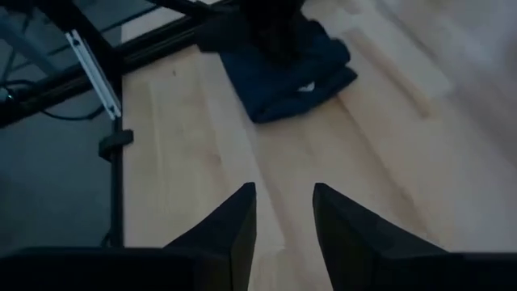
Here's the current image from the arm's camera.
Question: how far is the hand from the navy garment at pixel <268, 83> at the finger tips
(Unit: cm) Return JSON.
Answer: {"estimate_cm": 28.7}

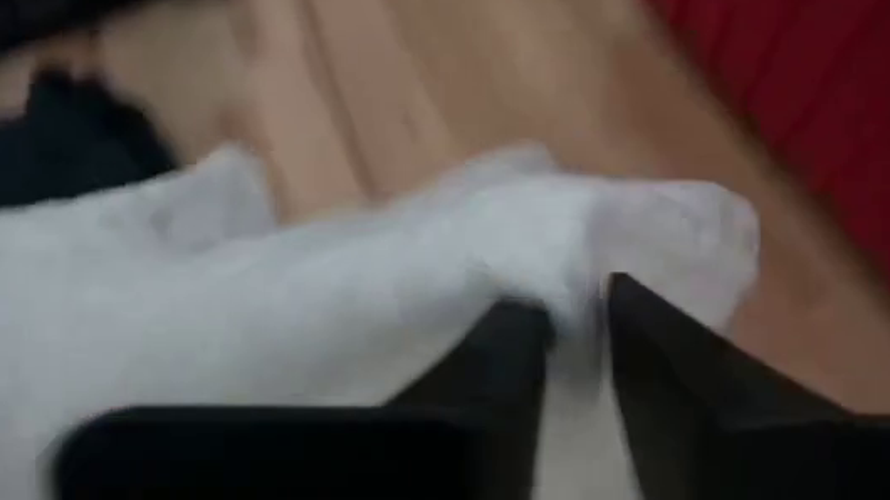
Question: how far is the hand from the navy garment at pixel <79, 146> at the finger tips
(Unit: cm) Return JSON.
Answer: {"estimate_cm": 37.5}

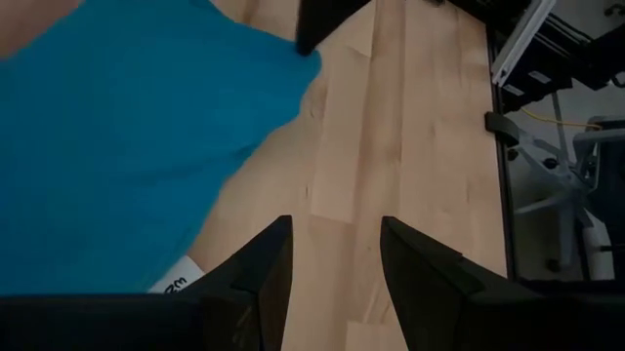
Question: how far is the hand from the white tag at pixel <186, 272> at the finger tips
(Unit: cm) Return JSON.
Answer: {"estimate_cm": 14.8}

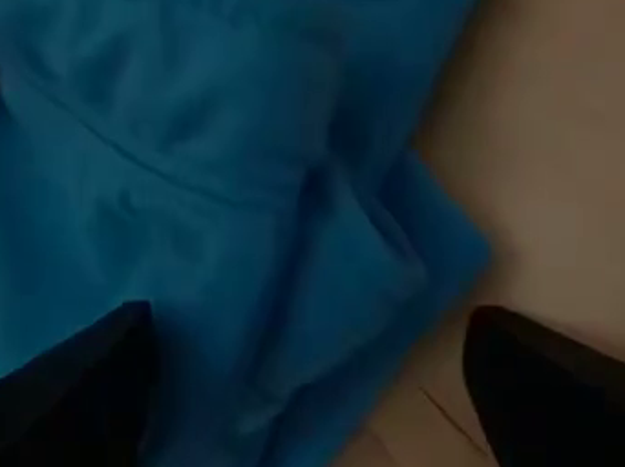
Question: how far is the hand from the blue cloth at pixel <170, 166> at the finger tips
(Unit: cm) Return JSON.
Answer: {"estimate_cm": 3.8}

